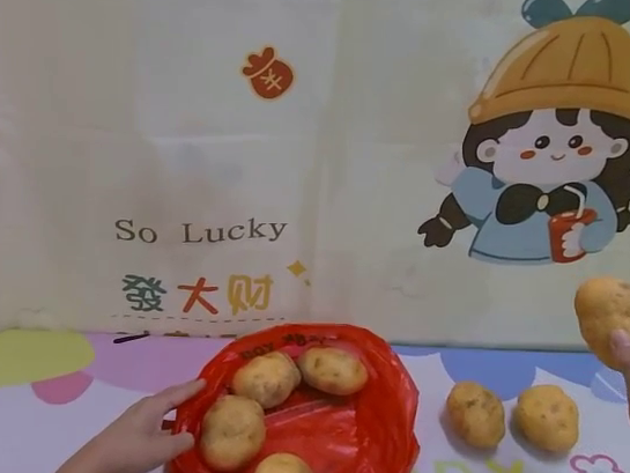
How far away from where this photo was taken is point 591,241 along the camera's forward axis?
2.366ft

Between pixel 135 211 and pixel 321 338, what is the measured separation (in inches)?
11.27

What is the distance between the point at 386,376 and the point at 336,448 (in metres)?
0.109

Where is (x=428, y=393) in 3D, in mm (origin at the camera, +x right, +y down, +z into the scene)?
(145, 224, 678)

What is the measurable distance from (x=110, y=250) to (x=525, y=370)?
0.609 metres

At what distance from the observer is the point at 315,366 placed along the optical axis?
652mm

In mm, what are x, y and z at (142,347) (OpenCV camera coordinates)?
(-236, 169, 730)

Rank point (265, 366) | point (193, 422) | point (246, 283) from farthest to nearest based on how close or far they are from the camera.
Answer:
point (246, 283)
point (265, 366)
point (193, 422)

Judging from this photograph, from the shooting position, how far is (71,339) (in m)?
0.833

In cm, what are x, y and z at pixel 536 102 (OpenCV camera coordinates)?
(26.0, -17.5, 63.1)

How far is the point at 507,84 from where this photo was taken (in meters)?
0.620

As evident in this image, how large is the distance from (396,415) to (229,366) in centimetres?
20.4

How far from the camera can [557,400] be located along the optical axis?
616 mm

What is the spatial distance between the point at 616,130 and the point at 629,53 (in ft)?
0.325

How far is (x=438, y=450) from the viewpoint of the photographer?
1.957ft

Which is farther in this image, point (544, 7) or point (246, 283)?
point (246, 283)

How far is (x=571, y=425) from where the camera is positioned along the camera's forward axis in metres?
0.599

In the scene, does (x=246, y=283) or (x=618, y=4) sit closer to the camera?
(x=618, y=4)

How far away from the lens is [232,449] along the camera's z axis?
53.6 cm

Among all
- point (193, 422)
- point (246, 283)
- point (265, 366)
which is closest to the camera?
point (193, 422)

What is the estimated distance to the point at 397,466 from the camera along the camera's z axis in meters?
0.550

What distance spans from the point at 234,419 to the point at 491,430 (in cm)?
28.4
